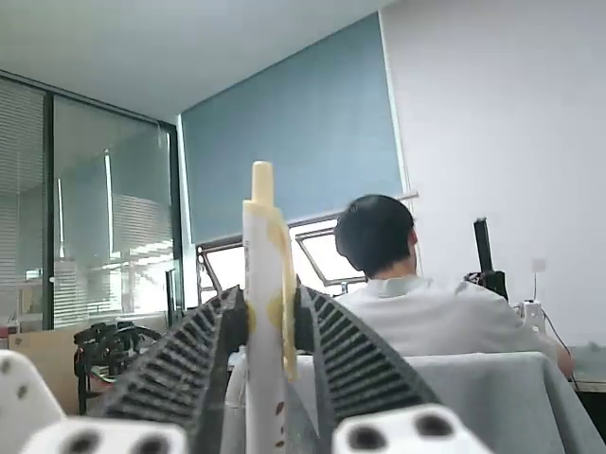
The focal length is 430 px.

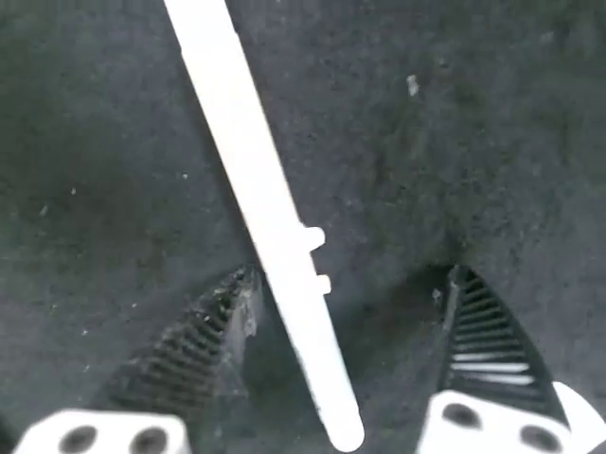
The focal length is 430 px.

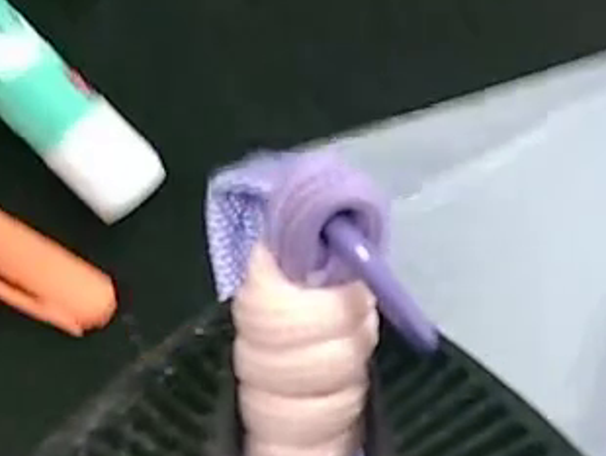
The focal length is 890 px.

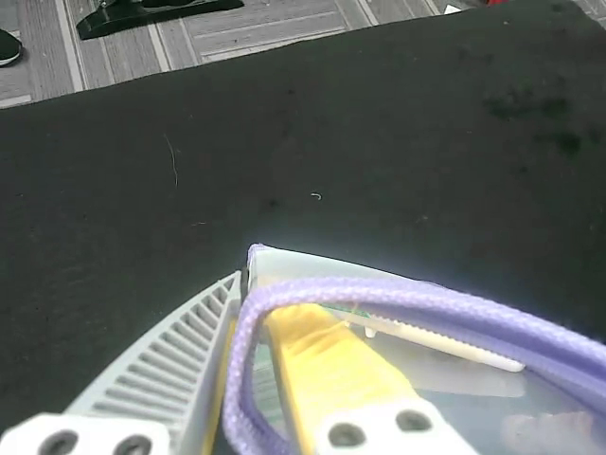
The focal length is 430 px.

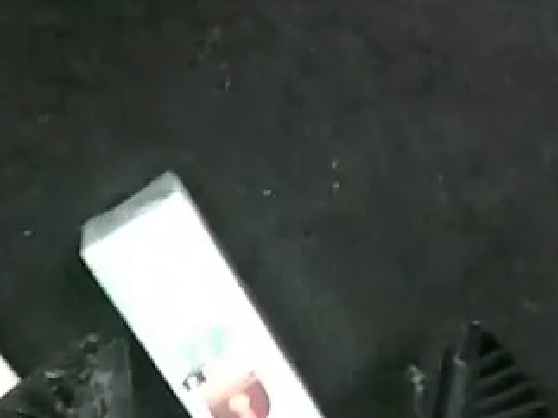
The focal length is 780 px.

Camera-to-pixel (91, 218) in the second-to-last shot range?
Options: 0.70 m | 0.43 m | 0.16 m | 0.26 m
0.26 m
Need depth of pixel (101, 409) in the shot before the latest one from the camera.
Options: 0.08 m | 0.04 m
0.08 m
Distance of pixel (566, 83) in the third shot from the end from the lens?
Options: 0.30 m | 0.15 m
0.30 m
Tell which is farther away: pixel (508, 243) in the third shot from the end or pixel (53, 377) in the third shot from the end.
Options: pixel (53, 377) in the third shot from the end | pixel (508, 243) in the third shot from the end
pixel (508, 243) in the third shot from the end
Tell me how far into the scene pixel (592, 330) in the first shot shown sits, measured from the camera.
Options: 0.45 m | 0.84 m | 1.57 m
1.57 m
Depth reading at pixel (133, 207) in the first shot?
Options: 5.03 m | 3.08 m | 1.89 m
3.08 m
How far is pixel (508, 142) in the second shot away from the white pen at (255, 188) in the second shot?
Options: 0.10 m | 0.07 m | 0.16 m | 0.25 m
0.07 m
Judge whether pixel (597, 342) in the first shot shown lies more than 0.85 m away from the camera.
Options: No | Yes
Yes
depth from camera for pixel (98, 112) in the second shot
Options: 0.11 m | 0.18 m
0.11 m
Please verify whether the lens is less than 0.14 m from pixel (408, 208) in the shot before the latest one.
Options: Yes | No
No
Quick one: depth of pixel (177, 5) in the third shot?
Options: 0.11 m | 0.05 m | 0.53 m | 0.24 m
0.24 m
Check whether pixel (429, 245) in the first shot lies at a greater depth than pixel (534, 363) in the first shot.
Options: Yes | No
Yes
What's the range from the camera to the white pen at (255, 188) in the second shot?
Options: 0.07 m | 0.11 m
0.11 m
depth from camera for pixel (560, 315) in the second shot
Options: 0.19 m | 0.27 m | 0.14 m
0.14 m
